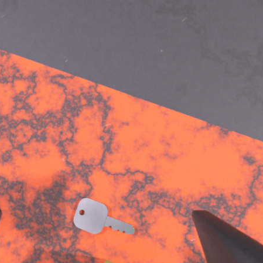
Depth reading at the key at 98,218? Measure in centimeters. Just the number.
19.4

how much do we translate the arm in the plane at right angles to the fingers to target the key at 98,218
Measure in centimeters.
right by 0.1, then down by 6.0

